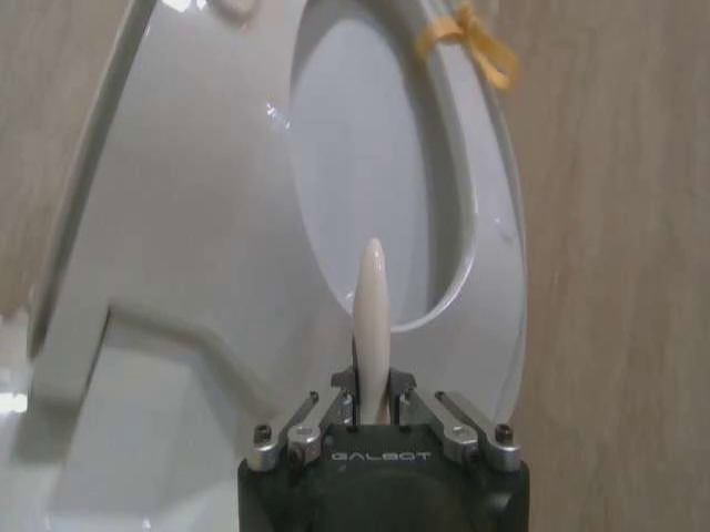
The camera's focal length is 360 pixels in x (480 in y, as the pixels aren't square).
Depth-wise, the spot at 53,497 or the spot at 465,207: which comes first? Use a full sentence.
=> Comparing the spot at 53,497 and the spot at 465,207, the smaller distance from the camera belongs to the spot at 53,497.
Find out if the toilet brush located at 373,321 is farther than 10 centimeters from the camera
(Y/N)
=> Y
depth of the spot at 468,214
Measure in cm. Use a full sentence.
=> Seen from the camera, the spot at 468,214 lies at a depth of 37.1 centimeters.
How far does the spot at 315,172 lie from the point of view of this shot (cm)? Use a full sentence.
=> Seen from the camera, the spot at 315,172 lies at a depth of 34.7 centimeters.
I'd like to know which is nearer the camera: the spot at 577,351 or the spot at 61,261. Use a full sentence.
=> Between the spot at 577,351 and the spot at 61,261, the one closer to the camera is the spot at 61,261.
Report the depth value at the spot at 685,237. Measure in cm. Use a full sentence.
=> Seen from the camera, the spot at 685,237 lies at a depth of 53.0 centimeters.
